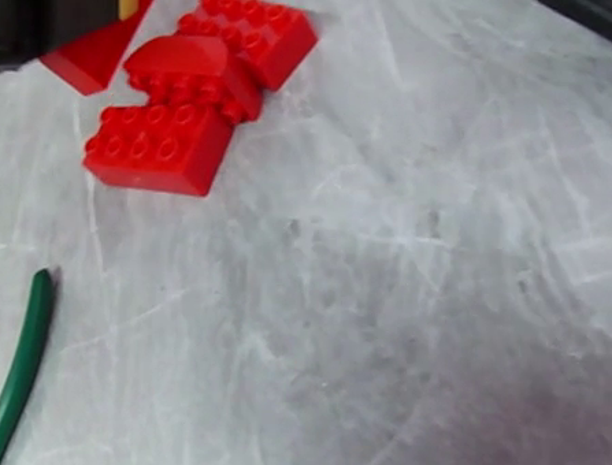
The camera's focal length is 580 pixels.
Q1. Where along the depth axis is the spot at pixel x=108, y=4, counting from the camera (meters)? Just the number.
A1. 0.207

Q2. Where along the depth axis is the spot at pixel x=488, y=283, counting from the camera (meters)? Just the number.
A2. 0.169

Q3. Where along the depth axis is the spot at pixel x=349, y=159, counting from the camera (meters)? Just the number.
A3. 0.210

Q4. Where along the depth axis is the spot at pixel x=279, y=342, counting from the camera (meters)? Just the number.
A4. 0.189

Q5. Where along the depth axis is the spot at pixel x=455, y=168, counting from the camera (meters)? Just the number.
A5. 0.191

Q6. Where along the depth axis is the spot at pixel x=479, y=48, counting from the camera (meters)? Just the number.
A6. 0.209

